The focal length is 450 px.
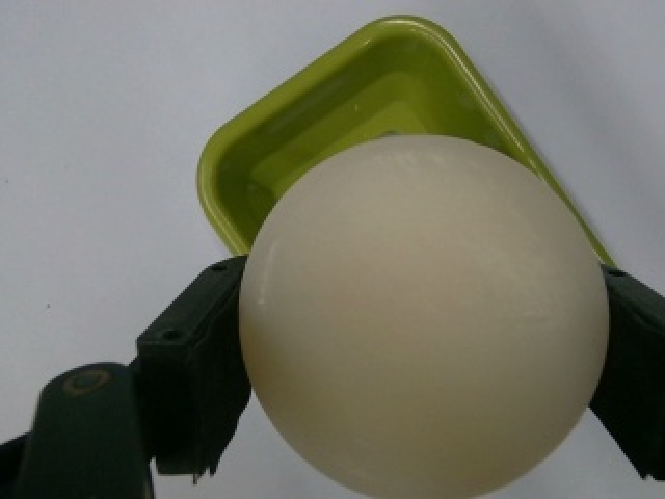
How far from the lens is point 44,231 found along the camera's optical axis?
7.15 inches

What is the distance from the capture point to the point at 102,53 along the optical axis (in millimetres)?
180

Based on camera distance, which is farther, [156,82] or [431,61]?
[156,82]

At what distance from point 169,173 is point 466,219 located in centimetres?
13.7

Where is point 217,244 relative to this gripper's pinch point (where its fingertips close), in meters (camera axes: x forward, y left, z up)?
(0.062, 0.060, 0.008)

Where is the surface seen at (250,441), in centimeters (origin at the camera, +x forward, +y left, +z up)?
(17.1, 3.0, -7.2)

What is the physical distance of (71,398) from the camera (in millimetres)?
63

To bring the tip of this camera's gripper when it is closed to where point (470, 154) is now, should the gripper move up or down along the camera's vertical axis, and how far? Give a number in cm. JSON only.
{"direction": "up", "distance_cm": 2.2}

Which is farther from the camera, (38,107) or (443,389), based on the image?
(38,107)

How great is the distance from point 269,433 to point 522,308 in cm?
12.9

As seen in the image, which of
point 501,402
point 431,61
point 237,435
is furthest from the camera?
point 237,435

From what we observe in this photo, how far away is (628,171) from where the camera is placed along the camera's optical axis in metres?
0.15

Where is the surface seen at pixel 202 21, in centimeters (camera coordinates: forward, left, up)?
(17.5, 4.9, 8.7)

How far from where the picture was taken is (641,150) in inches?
6.09

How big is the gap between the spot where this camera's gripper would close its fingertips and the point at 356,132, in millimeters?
68

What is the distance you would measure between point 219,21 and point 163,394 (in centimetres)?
15.3

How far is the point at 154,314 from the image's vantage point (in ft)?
0.58

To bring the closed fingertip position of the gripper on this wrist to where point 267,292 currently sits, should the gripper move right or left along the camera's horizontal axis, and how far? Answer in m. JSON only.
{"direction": "left", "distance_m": 0.028}

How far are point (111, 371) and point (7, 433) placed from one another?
0.16 meters

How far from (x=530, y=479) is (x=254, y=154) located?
15.2 cm

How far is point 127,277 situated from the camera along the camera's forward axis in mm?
177

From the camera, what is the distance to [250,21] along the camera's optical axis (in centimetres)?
17.3

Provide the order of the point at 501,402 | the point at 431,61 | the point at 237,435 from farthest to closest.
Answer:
the point at 237,435
the point at 431,61
the point at 501,402

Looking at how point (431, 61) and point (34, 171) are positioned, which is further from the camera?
point (34, 171)

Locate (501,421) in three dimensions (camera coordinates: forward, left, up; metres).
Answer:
(0.070, -0.027, -0.027)

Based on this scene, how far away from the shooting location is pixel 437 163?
0.234ft

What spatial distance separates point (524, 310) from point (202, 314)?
5.1 centimetres
